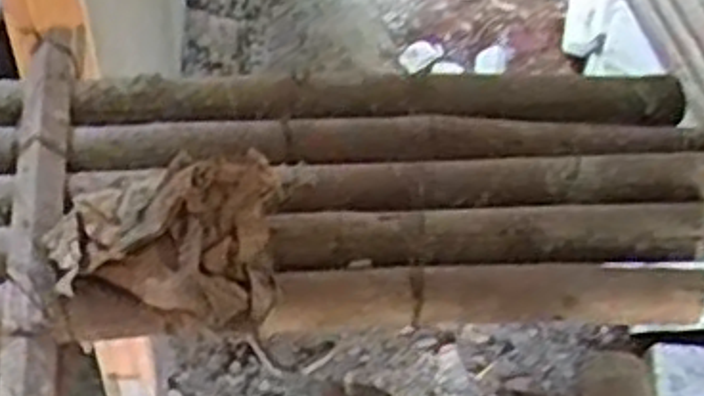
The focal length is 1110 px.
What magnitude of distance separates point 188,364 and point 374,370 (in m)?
0.441

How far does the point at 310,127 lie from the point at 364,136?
53 millimetres

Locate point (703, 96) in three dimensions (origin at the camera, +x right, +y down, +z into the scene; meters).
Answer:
(0.859, -0.248, 2.751)

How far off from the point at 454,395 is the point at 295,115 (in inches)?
70.89

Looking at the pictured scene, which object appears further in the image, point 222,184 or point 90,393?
point 90,393

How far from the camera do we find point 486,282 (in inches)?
36.28

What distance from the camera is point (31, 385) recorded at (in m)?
0.802

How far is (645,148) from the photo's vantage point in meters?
1.019

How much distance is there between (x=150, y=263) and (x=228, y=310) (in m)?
0.077

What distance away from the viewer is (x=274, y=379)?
2.570 meters

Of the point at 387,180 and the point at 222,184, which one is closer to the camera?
the point at 222,184

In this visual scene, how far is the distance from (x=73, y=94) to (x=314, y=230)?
272 millimetres

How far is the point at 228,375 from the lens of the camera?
2.570m

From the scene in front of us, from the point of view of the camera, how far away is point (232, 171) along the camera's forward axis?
875mm

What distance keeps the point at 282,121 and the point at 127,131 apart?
5.36 inches

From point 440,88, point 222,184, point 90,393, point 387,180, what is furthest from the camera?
point 90,393

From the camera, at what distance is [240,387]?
8.427ft

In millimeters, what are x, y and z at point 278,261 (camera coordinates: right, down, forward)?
(-61, 52, 912)

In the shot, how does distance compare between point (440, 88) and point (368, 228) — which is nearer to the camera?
point (368, 228)

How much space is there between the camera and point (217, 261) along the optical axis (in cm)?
84.6

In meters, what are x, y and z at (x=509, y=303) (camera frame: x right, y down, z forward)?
(0.131, 0.087, 0.920)

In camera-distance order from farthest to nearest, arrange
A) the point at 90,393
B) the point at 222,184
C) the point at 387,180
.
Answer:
the point at 90,393
the point at 387,180
the point at 222,184

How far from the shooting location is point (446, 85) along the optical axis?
3.467 feet
